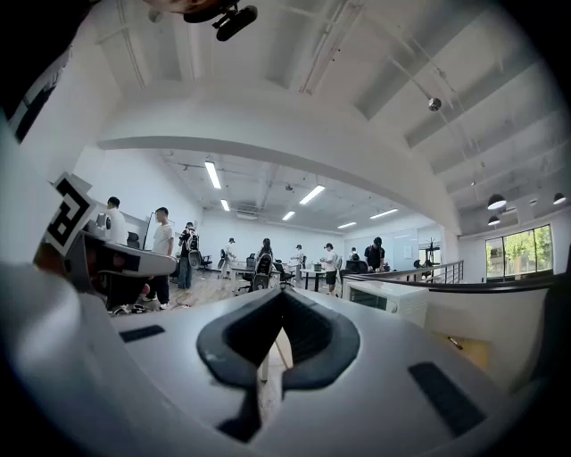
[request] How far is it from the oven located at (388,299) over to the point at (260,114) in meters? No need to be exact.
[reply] 1.9
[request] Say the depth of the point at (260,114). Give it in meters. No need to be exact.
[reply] 1.3
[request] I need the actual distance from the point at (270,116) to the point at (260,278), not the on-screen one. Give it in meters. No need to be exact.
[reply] 2.7
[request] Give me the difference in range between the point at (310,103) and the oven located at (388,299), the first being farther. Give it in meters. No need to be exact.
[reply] 1.1
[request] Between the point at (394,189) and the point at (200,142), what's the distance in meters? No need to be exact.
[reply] 2.6
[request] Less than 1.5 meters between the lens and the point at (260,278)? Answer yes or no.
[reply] No
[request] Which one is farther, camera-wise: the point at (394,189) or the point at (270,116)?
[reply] point at (394,189)
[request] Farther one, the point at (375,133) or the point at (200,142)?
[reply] point at (375,133)
